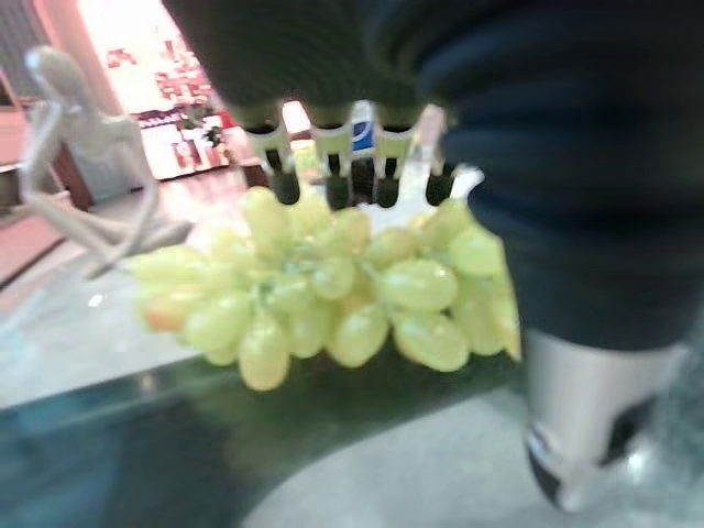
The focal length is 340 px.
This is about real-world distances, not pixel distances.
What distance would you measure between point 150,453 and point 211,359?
4.8 cm

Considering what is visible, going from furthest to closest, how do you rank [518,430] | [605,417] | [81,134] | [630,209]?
1. [81,134]
2. [518,430]
3. [605,417]
4. [630,209]

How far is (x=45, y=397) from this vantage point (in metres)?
0.20

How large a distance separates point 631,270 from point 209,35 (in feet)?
0.26

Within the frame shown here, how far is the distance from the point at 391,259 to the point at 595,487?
11.1 cm

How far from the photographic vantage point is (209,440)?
16.0 centimetres

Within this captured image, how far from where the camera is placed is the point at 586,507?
0.10 m

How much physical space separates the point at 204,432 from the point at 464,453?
0.12 meters

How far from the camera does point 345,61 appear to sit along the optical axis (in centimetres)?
7.0

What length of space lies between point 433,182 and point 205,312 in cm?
12.4

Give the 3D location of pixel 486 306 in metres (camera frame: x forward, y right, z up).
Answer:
(0.158, 0.059, -0.010)

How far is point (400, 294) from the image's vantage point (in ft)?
0.51

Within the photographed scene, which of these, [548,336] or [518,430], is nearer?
[548,336]

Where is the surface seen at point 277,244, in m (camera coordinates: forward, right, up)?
(0.174, -0.040, 0.020)

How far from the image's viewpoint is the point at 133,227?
1.203 ft

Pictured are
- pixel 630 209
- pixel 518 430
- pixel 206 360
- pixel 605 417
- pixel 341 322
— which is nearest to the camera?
pixel 630 209

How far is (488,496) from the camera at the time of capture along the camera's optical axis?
0.12 meters

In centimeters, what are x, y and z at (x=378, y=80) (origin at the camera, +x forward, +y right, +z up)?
(7.8, 0.5, 4.6)

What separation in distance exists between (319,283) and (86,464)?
138 mm

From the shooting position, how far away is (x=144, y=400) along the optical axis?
187 mm

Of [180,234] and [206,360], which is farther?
[180,234]

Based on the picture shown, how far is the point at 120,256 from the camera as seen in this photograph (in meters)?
0.35

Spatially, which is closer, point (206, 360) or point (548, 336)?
point (548, 336)
